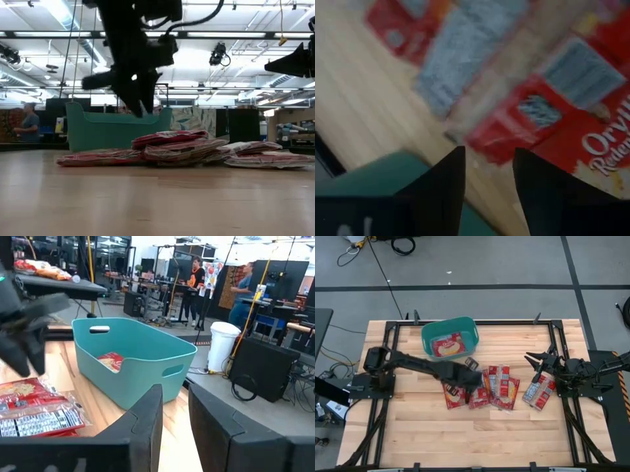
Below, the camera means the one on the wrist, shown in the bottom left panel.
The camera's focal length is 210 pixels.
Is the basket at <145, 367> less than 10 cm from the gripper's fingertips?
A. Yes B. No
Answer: B.
